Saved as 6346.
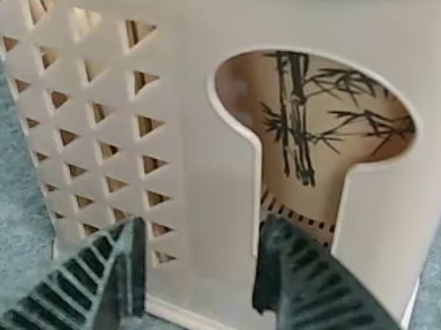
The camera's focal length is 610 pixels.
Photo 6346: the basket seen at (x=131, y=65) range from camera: 6 inches
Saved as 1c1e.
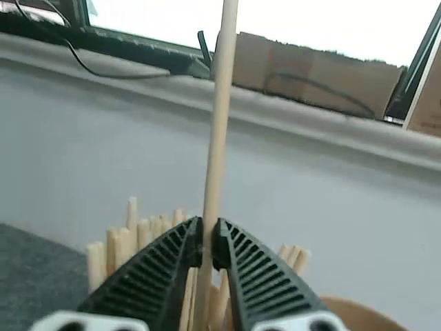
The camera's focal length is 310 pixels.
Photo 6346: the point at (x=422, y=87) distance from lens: 5 inches
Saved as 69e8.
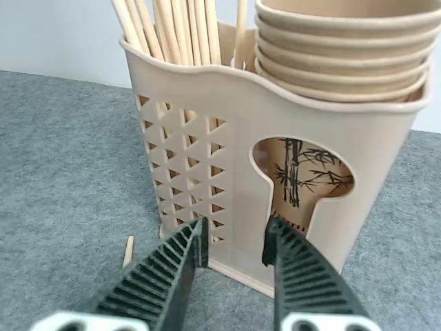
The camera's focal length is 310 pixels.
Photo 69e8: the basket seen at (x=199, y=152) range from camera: 7 inches
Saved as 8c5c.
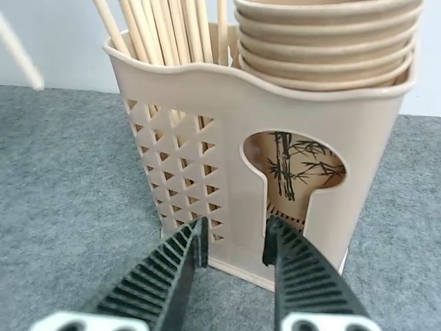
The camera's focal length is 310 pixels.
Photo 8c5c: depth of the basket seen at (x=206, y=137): 6 inches
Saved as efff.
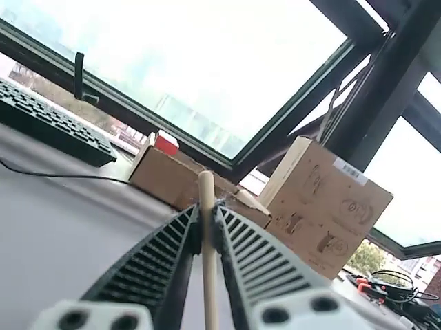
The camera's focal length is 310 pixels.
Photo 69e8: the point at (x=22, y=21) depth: 18 inches
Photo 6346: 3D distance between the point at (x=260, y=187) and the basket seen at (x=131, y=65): 2 inches
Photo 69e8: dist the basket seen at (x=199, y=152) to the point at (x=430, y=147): 13 inches
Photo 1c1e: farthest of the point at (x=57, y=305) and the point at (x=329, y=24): The point at (x=329, y=24)
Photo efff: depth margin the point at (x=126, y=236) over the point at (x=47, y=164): 3 inches
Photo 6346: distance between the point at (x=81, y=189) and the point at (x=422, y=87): 5 inches
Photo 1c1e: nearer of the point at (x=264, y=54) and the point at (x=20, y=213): The point at (x=264, y=54)
